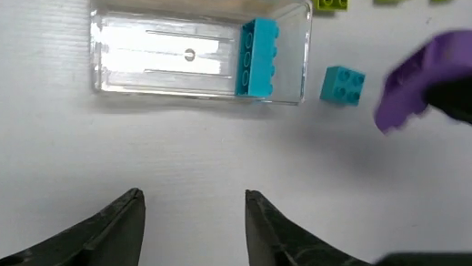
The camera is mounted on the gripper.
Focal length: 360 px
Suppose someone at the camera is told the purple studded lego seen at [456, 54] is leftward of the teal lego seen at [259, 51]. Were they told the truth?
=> no
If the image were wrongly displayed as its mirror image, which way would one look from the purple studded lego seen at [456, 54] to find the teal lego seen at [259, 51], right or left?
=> right
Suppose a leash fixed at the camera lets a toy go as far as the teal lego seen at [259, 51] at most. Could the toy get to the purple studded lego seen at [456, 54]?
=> yes
